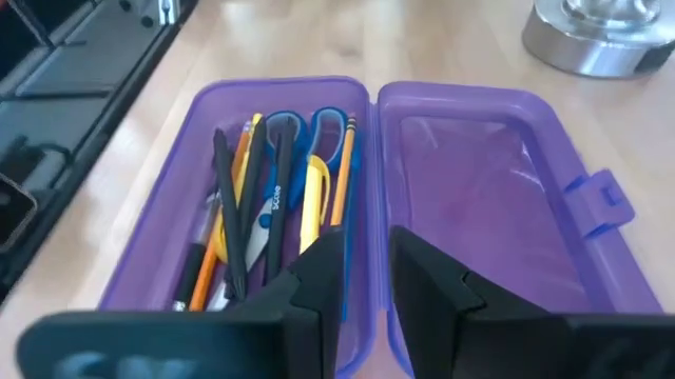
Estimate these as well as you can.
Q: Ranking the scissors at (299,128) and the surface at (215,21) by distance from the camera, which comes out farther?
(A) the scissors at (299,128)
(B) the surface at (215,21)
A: B
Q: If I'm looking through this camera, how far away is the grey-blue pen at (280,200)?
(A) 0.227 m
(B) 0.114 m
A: A
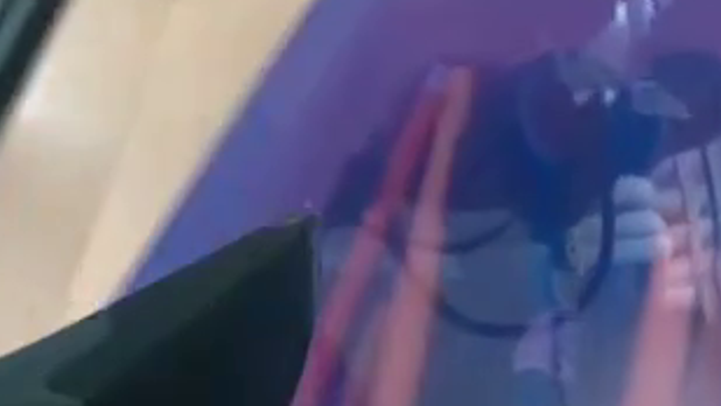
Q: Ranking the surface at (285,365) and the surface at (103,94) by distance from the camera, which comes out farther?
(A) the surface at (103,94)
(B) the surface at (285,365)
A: A
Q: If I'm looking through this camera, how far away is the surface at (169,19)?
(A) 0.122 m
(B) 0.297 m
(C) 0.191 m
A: B
